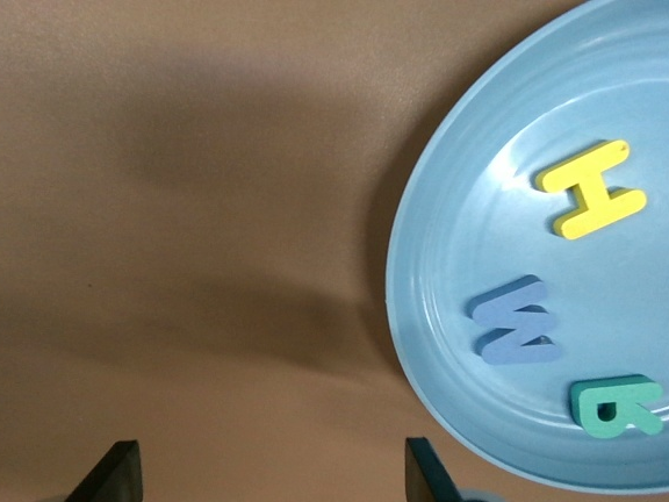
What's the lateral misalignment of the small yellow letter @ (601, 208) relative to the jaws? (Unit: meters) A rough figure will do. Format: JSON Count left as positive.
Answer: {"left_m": -0.12}
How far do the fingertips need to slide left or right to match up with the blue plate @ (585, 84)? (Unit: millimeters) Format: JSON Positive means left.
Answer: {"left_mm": -114}
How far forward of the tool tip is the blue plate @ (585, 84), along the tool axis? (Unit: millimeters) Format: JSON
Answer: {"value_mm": 12}
